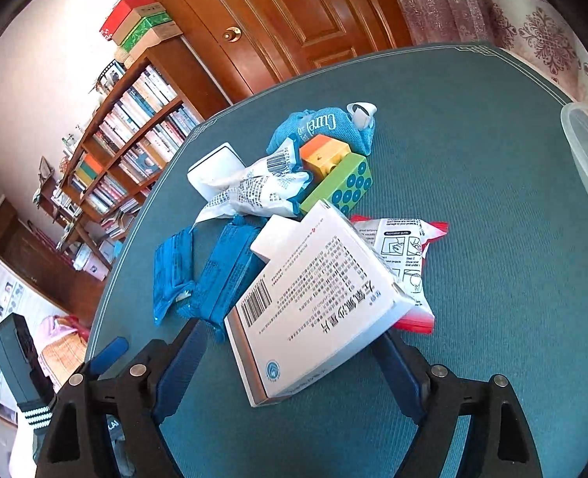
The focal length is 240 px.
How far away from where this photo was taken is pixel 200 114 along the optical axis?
0.81 meters

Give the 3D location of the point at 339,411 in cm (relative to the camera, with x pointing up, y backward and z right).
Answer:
(-9.1, -10.2, 2.5)

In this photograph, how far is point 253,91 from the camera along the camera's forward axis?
3.030ft

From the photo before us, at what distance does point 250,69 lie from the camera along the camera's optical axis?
32.76 inches

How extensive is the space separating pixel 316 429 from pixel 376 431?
33 mm

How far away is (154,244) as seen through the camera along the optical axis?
30.5 cm

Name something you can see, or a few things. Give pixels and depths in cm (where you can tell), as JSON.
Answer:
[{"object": "clear plastic container", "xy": [585, 146]}, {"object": "red-edged sachet", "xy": [409, 256], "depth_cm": 10.9}, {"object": "blue Curel pouch", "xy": [319, 126], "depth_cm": 19.5}, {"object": "white printed packet", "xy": [256, 189], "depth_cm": 17.6}, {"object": "white medicine box", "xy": [319, 299], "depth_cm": 10.0}]

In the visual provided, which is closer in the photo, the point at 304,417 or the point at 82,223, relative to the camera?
the point at 304,417

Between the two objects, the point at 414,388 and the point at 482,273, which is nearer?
the point at 414,388

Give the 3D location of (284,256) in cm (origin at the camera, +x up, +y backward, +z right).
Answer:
(-0.9, -12.4, -0.5)

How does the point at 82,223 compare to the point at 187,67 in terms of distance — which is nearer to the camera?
the point at 187,67

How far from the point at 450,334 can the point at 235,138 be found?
1.269 feet

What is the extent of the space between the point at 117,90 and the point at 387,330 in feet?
4.12

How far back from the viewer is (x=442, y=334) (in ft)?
0.33

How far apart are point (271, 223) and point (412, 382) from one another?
0.420 ft

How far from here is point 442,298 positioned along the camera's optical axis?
11.2 cm

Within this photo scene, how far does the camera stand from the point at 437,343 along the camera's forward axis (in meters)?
0.10

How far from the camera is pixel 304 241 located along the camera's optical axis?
0.12 meters
